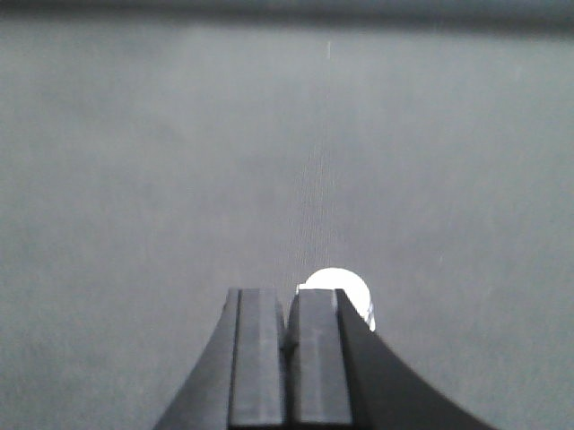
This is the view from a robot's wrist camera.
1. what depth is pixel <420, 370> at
0.343 metres
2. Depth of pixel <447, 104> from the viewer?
0.670 metres
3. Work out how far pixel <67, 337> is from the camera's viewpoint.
0.357 metres
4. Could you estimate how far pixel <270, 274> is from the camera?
0.412 metres
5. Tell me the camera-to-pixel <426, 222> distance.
0.473 metres
